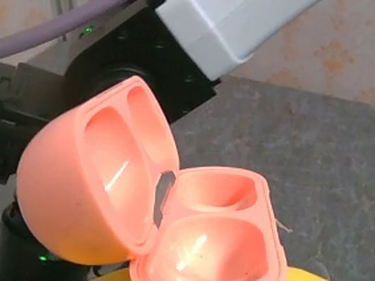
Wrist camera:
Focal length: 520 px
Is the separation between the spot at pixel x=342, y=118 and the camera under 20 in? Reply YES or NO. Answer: NO.
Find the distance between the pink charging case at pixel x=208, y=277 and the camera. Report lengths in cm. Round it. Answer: 7 cm.
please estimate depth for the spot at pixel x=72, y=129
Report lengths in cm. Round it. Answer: 6 cm.
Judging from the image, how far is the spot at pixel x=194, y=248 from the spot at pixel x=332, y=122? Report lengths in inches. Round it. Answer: 25 in.
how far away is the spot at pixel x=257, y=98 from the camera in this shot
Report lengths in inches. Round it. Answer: 29 in.
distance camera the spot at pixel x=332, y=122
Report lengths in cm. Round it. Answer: 69 cm.
